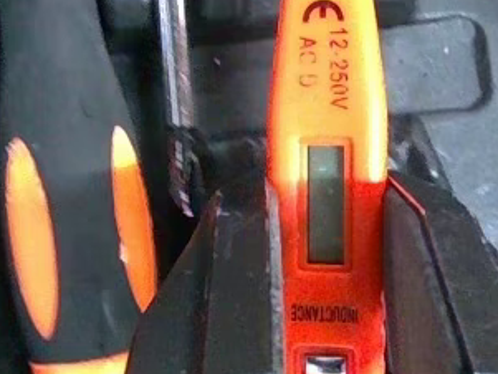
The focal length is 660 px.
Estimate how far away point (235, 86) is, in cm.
11.3
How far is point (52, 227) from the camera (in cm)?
10.0
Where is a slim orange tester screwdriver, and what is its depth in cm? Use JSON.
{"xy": [325, 90], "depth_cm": 9.4}
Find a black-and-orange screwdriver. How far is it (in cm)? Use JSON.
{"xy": [67, 257], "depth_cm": 10.0}
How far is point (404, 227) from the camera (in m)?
0.082
